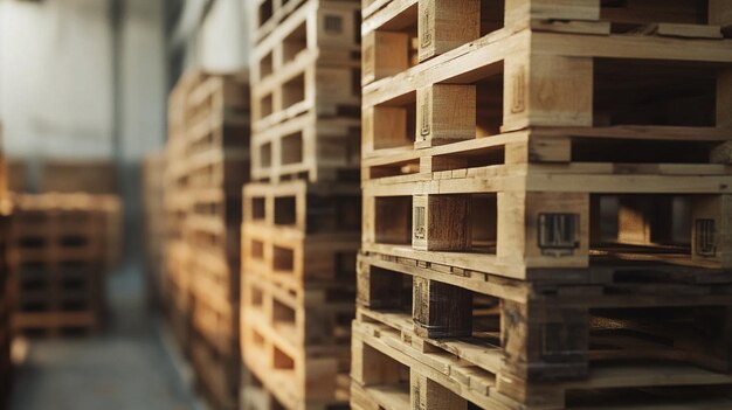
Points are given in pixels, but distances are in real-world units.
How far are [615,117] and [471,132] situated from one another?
42.2 inches

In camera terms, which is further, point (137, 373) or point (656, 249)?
point (137, 373)

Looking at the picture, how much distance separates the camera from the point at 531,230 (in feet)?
7.11

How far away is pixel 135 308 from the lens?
13516mm

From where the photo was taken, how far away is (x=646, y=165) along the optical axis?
2268mm

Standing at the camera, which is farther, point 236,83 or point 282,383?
point 236,83

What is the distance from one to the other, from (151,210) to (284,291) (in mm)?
9512

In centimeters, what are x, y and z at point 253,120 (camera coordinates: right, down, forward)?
(-72, -54, 529)

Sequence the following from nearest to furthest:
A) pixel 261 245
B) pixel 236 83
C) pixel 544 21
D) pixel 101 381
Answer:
pixel 544 21, pixel 261 245, pixel 236 83, pixel 101 381

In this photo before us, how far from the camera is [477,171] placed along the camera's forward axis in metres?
2.43

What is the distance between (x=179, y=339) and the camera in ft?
29.3

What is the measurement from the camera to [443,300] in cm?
273

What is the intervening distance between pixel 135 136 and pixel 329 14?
14.6 meters

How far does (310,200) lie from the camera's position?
4113 mm

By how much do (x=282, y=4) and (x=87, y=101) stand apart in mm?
14258

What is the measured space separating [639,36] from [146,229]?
13.2 metres

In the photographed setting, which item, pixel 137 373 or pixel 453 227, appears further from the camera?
pixel 137 373

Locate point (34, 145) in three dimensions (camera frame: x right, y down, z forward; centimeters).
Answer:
(-699, -126, 1750)

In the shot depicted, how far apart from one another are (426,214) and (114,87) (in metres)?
16.4

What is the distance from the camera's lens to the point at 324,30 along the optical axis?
13.4 ft

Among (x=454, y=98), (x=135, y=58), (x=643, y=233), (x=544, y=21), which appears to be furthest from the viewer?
(x=135, y=58)

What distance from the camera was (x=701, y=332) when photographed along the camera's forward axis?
2486 millimetres

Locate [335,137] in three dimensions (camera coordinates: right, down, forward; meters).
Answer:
(-0.15, -0.34, 4.13)
